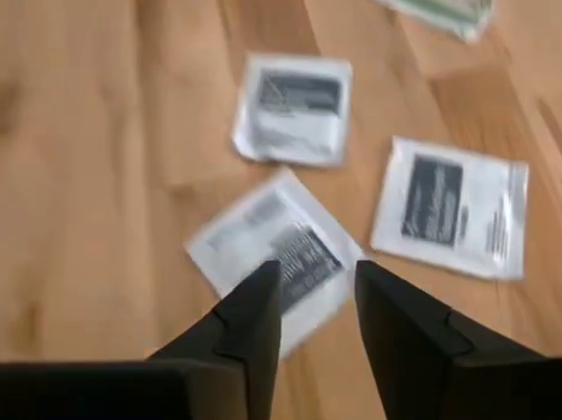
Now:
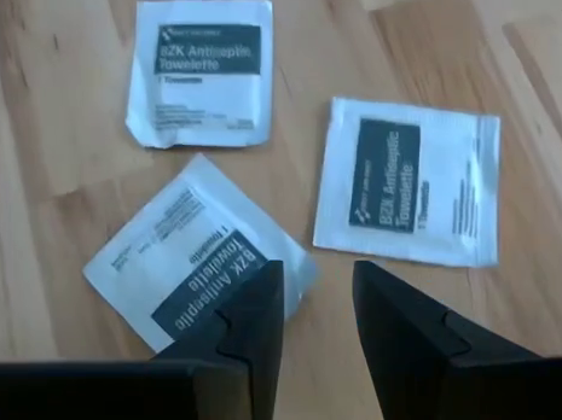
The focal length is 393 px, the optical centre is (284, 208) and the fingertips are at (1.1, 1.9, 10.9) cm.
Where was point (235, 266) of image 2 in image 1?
[307, 256]
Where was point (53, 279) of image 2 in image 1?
[160, 250]
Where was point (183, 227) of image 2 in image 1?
[267, 221]
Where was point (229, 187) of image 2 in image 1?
[306, 195]
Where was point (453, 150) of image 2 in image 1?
[489, 186]
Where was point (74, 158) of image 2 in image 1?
[187, 160]
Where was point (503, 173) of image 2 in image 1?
[530, 209]
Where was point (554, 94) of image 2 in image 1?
out of view
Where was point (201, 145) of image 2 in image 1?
[288, 161]
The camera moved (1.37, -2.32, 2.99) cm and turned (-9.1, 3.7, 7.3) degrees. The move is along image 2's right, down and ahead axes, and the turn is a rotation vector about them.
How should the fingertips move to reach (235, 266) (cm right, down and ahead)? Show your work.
Match in image 1: (307, 256)
Lens distortion: small
Without the rotation = (307, 256) rotated by (9.1, -3.7, -7.3) degrees = (283, 192)
Shift in y = 192 − 266 = -74 px
Pixels from centre = 192 − 208 = -16 px
Depth = (focal length × move down − pixels from centre × move ahead) / shift = (393 × (-2.32) − (-16) × 2.99) / (-74) = (-911.76 − (-47.84)) / (-74) = -863.92 / (-74) = 11.7 cm
Right of the camera = (x − centre x) × depth / focal length = (235 − 284) × 11.7 / 393 = -1.5 cm
Down from the camera = (y − centre y) × depth / focal length = (266 − 208) × 11.7 / 393 = 1.7 cm
From the fingertips = (right, down, depth) − fingertips = (-1.5, 1.7, 11.7) − (1.1, 1.9, 10.9) = (-2.6, -0.2, 0.8) cm
Between the fingers? maybe
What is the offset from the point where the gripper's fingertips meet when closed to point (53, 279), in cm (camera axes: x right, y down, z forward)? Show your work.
Match in image 1: (160, 250)
Lens distortion: small
Without the rotation = (160, 250) rotated by (9.1, -3.7, -7.3) degrees = (135, 205)
Shift in x = 135 − 53 = 82 px
Pixels from centre = 135 − 284 = -149 px
Depth = (focal length × move right − pixels from centre × move ahead) / shift = (393 × 1.37 − (-149) × 2.99) / 82 = (538.41 − (-445.51)) / 82 = 983.92 / 82 = 12.0 cm
Right of the camera = (x − centre x) × depth / focal length = (53 − 284) × 12.0 / 393 = -7.1 cm
Down from the camera = (y − centre y) × depth / focal length = (279 − 208) × 12.0 / 393 = 2.2 cm
From the fingertips = (right, down, depth) − fingertips = (-7.1, 2.2, 12.0) − (1.1, 1.9, 10.9) = (-8.2, 0.3, 1.1) cm
Between the fingers? no
